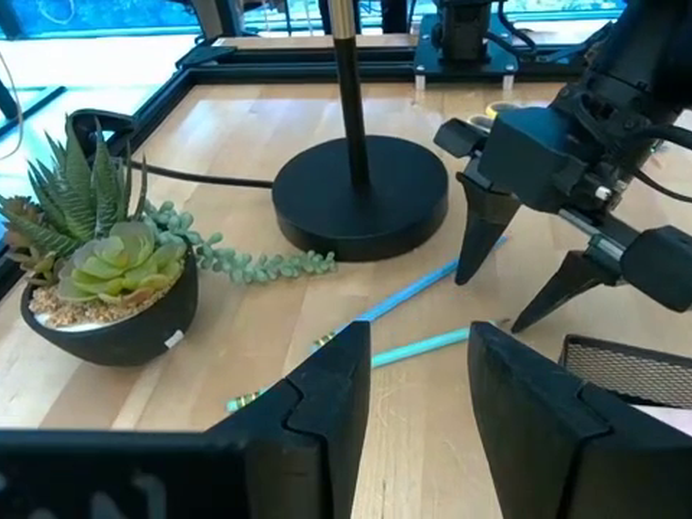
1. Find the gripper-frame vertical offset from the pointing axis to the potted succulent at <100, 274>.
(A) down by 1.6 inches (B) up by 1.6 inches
A
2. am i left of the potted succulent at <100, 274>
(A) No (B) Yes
A
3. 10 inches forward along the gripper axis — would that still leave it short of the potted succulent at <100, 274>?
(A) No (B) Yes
A
